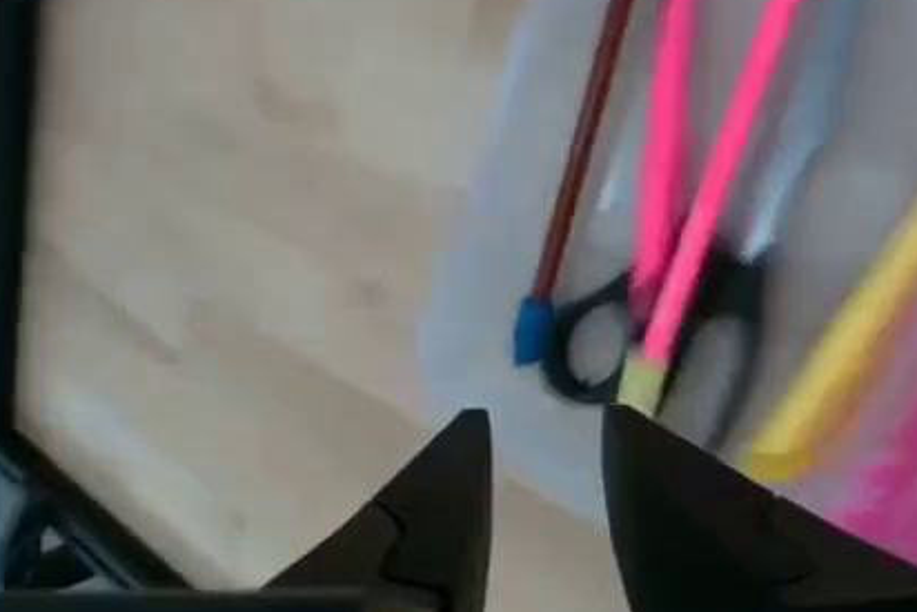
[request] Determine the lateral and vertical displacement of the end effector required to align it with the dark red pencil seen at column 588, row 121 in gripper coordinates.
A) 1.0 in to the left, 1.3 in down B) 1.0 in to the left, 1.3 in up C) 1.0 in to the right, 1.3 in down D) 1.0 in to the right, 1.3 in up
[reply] D
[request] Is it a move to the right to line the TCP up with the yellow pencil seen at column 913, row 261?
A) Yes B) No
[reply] A
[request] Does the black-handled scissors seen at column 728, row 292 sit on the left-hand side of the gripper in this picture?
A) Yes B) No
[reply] B
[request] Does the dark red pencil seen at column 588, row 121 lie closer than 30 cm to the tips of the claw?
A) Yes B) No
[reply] A
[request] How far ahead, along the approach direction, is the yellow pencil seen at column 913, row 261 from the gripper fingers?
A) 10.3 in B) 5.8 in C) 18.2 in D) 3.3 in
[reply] D
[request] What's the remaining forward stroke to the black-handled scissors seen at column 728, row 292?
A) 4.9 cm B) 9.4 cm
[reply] B
